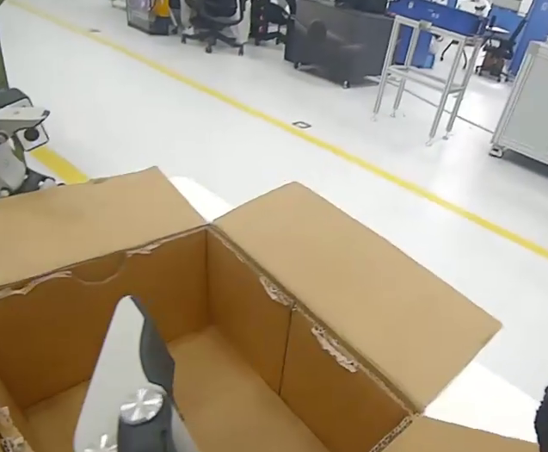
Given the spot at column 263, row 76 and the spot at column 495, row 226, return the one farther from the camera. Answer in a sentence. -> Measured from the camera, the farther of the spot at column 263, row 76 and the spot at column 495, row 226 is the spot at column 263, row 76.
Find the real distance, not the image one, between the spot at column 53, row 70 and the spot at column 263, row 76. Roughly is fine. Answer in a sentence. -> The spot at column 53, row 70 and the spot at column 263, row 76 sit about 1.6 metres from each other.
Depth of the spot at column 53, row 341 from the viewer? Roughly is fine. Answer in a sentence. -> The distance from the camera to the spot at column 53, row 341 is 0.4 metres.
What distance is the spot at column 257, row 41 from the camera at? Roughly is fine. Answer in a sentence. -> From the viewpoint of this photo, the spot at column 257, row 41 is 4.8 metres away.
